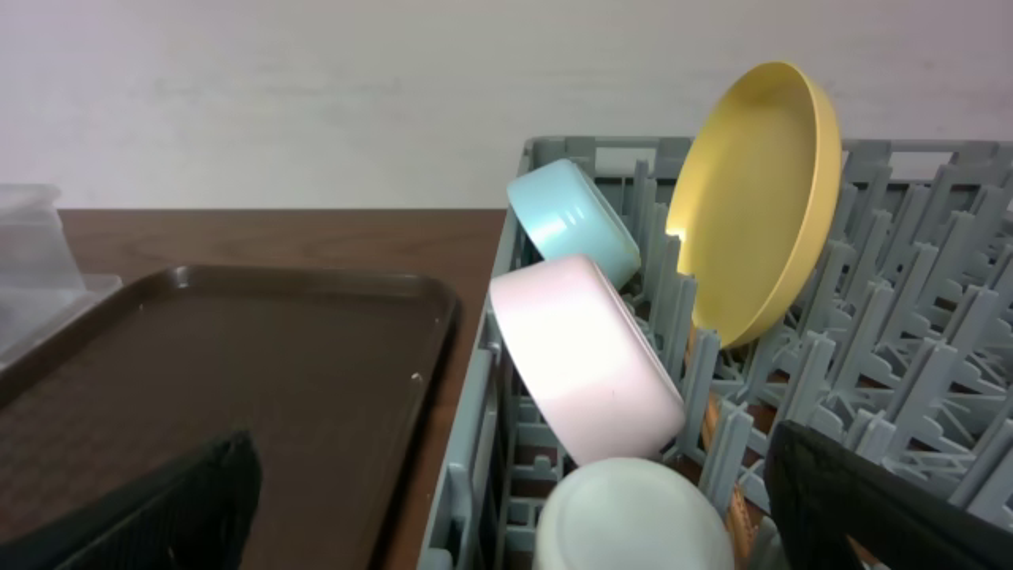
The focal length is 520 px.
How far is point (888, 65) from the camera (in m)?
0.52
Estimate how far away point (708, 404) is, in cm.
28.0
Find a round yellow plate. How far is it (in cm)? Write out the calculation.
Pixel: (757, 198)
Edge pixels: (693, 324), (813, 84)
Size in the image = √((813 - 693)² + (324 - 84)²) = 268 px
Actual size ≈ 15.7 cm
Distance from the camera = focal length × actual size / size in the image = 520 × 15.7 / 268 = 30.5 cm
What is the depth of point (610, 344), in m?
0.21
